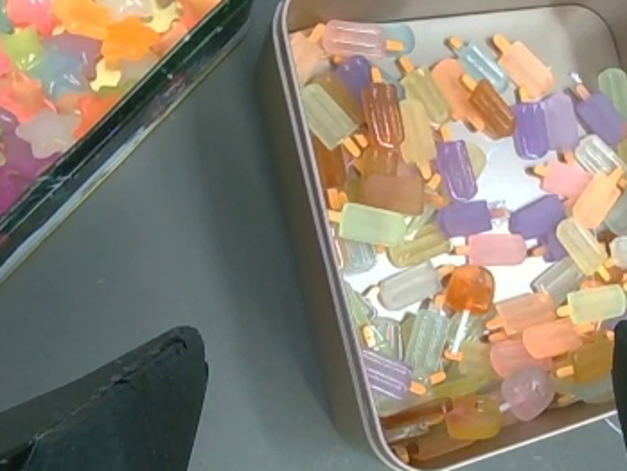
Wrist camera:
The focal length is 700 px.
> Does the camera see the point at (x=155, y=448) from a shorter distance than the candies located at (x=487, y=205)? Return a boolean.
true
